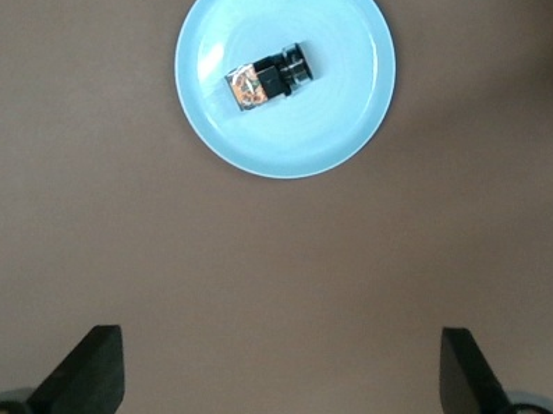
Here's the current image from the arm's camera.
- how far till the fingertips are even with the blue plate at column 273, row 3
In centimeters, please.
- 30.7 cm
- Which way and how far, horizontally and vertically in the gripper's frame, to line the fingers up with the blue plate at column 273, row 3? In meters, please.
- left 0.026 m, up 0.162 m
